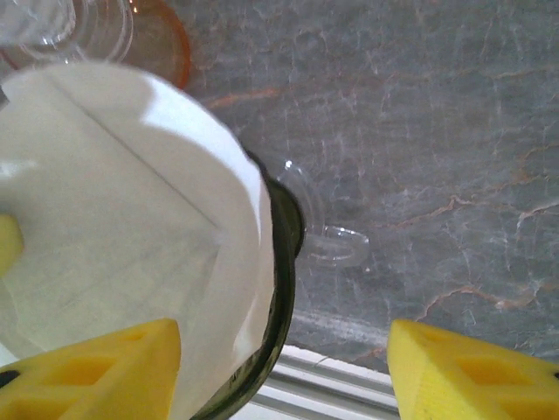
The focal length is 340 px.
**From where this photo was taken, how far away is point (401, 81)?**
24.7 cm

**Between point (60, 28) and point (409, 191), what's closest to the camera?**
point (60, 28)

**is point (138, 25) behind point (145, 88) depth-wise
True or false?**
true

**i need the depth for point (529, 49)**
23.3 cm

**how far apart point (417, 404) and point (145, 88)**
10.0 cm

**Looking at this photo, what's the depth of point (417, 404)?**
7.5 cm

